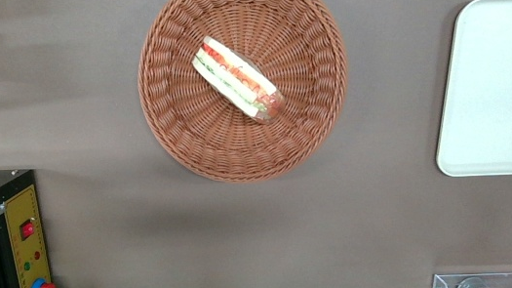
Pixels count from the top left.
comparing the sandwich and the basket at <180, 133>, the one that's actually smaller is the sandwich.
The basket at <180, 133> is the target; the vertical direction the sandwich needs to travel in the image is down.
